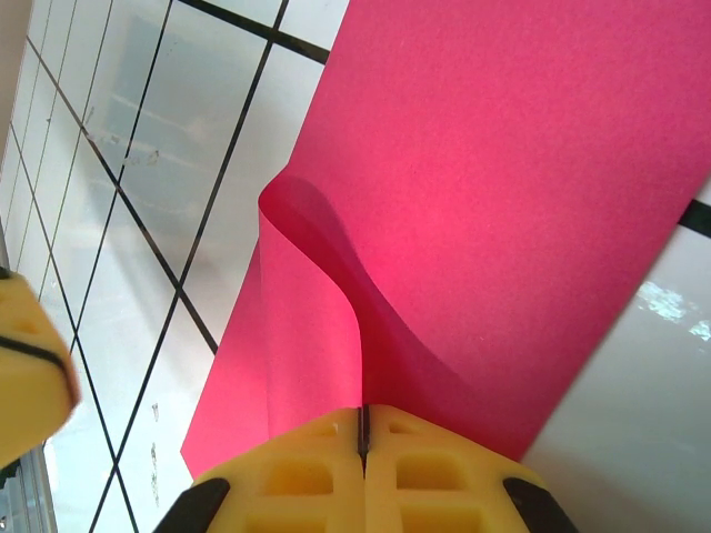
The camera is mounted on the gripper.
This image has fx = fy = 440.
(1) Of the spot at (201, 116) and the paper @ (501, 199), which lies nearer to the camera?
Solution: The paper @ (501, 199).
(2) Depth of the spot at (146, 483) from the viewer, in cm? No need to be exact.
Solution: 18 cm.
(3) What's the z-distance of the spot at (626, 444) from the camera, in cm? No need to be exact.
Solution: 7 cm.
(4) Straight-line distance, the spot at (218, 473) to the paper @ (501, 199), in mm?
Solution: 68 mm.
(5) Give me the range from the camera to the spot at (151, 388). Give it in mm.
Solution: 186 mm.
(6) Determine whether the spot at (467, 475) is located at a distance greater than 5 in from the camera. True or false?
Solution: False.
